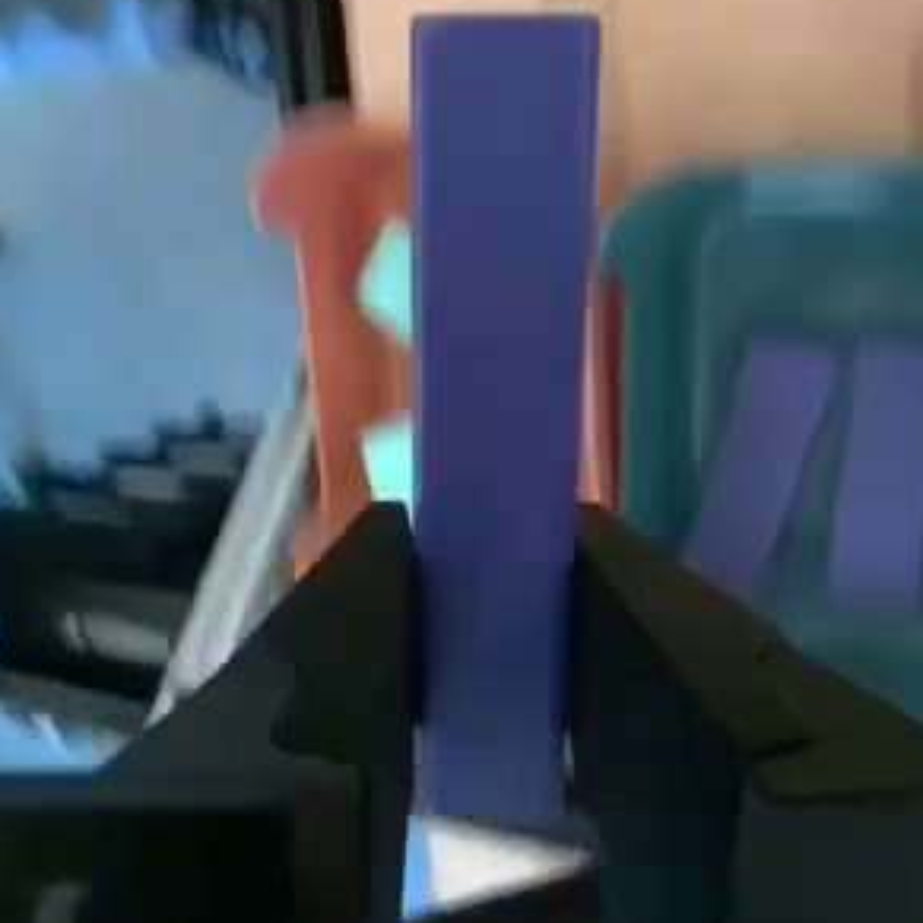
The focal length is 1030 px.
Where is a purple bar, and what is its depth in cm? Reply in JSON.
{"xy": [505, 71], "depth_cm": 7.9}
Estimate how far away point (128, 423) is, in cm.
152.3
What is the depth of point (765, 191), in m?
0.288
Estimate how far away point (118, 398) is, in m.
1.518
